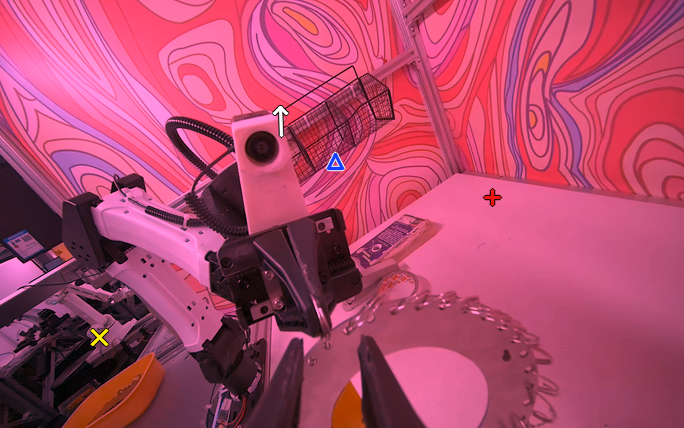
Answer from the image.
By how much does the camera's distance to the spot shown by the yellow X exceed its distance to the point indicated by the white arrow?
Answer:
14.5 in
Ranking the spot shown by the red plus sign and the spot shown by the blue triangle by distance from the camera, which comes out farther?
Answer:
the spot shown by the blue triangle
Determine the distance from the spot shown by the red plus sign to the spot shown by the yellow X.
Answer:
62.2 in
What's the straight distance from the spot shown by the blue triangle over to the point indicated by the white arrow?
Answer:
8.5 in
